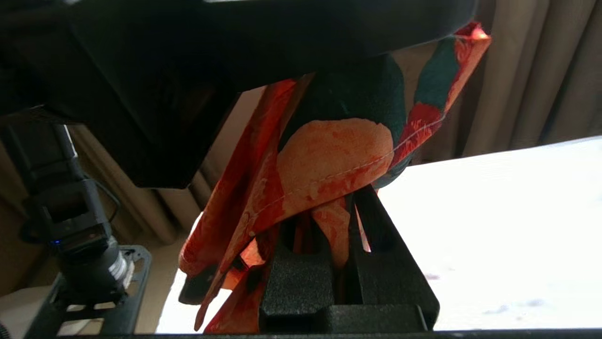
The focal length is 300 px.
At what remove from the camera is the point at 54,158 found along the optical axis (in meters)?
0.392

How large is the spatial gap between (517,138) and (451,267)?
1.123 meters

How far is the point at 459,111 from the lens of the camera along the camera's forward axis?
1.362 metres

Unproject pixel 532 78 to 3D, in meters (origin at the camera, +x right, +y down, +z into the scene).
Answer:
(0.909, -0.358, 1.175)

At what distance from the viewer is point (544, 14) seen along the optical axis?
104.4 cm

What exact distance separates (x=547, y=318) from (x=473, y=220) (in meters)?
0.171

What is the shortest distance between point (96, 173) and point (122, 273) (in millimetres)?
838

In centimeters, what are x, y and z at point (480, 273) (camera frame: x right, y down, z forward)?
(26.6, 15.4, 44.4)

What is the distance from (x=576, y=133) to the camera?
1.209m

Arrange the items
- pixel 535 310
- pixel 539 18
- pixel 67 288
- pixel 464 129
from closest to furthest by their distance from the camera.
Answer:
1. pixel 535 310
2. pixel 67 288
3. pixel 539 18
4. pixel 464 129

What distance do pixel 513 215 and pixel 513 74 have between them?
33.61 inches

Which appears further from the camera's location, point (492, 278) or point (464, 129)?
point (464, 129)

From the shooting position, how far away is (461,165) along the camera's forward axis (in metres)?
0.627

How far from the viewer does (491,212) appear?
1.713 ft

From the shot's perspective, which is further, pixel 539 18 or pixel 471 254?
pixel 539 18

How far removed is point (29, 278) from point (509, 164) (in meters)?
1.908

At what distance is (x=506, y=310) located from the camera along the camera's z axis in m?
0.400

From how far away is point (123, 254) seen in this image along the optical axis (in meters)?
0.545

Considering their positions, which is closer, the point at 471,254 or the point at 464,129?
the point at 471,254

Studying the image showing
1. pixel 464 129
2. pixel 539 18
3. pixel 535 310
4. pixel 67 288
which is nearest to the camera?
pixel 535 310

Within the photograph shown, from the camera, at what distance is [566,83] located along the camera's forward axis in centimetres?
115.6

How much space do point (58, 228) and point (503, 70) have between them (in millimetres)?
1383

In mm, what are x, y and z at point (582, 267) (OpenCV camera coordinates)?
(398, 137, 423)
